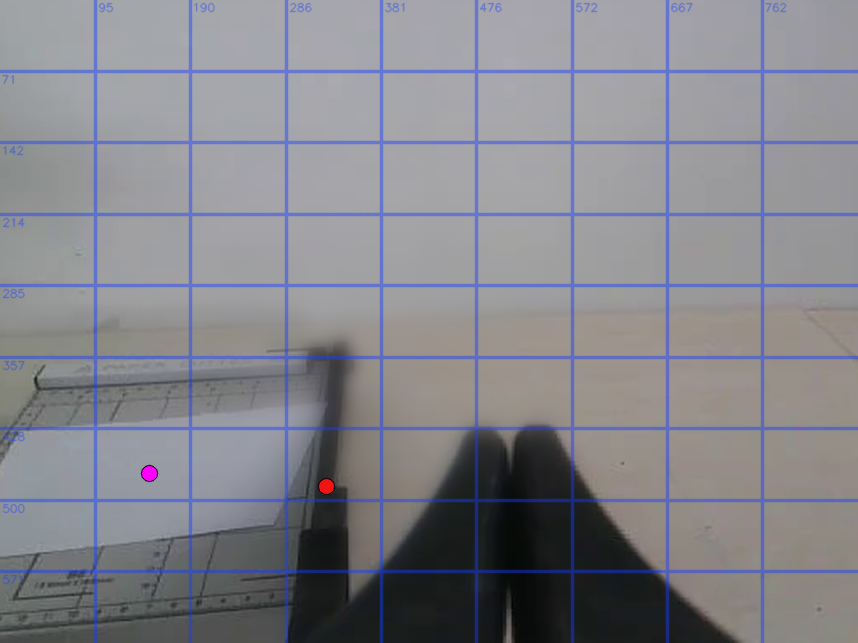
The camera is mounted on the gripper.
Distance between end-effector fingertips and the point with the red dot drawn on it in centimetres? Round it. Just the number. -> 34
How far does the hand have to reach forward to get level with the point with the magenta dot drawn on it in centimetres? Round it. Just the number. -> 27
